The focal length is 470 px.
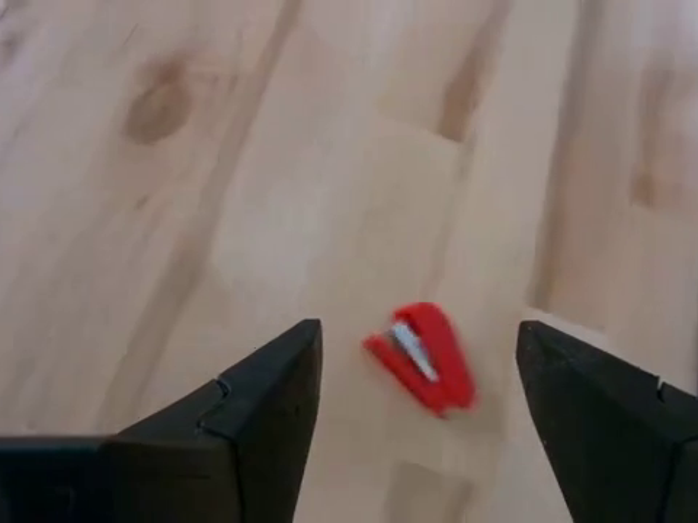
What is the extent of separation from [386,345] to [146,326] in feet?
0.26

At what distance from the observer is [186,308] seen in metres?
0.15

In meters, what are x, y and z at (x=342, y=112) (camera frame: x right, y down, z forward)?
(-0.002, -0.059, 0.188)

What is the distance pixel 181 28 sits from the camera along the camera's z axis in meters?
0.18

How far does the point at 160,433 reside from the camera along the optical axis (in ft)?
0.20

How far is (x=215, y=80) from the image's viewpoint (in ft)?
0.58

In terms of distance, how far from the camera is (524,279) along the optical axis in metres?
0.19

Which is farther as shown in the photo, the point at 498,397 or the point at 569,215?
the point at 569,215

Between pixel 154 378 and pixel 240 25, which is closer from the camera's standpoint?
pixel 154 378

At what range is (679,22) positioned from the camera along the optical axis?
0.874ft

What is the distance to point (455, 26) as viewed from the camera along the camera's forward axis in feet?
0.71

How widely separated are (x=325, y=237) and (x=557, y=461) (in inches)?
4.41

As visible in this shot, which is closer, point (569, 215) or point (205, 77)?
point (205, 77)

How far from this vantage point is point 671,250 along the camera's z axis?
0.726 ft

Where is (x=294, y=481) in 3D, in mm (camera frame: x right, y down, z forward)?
(-10, 40, 86)

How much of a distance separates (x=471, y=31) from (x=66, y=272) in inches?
7.69

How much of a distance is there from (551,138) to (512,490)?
0.15m

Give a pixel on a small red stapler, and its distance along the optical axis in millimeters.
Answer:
(419, 356), 162 millimeters
